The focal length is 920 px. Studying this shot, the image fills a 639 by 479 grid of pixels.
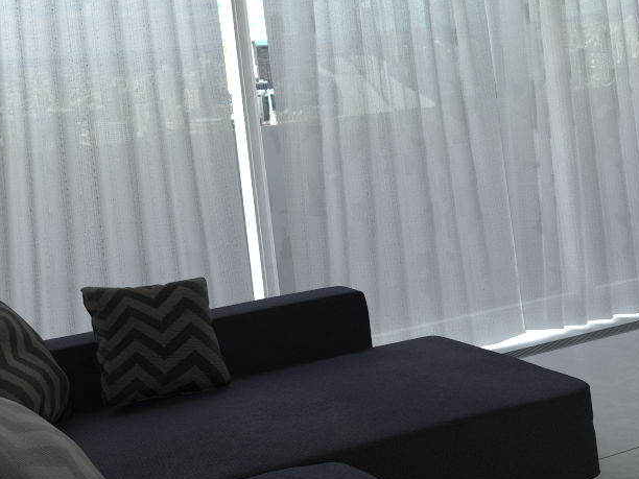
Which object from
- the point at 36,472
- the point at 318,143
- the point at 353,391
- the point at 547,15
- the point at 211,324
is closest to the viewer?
the point at 36,472

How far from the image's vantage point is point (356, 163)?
3991 millimetres

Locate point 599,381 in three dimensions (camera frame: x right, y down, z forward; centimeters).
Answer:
(107, 53, 373)

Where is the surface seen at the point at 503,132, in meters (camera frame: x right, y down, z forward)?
(0.85, -0.50, 4.30)

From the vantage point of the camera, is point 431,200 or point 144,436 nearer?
point 144,436

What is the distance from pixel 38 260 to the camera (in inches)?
136

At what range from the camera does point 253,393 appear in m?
2.81

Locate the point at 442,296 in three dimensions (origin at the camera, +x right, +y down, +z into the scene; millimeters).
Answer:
(536, 245, 4189)

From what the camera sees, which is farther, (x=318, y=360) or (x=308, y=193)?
(x=308, y=193)

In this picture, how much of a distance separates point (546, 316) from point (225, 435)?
2416 millimetres

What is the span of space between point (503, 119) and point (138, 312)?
7.00 feet

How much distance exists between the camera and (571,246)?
452 cm

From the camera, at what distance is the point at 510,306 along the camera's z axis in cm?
438

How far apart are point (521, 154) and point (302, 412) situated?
2208 mm

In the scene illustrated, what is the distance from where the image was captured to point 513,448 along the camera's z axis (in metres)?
2.62

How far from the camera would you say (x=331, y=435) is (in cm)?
245

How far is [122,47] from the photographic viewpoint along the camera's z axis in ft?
11.5

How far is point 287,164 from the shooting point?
3.84m

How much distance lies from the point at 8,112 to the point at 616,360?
2638mm

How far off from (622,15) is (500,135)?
39.3 inches

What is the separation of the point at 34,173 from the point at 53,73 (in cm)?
39

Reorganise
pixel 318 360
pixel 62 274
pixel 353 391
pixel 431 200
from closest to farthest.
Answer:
pixel 353 391
pixel 318 360
pixel 62 274
pixel 431 200

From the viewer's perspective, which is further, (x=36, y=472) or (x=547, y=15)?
(x=547, y=15)
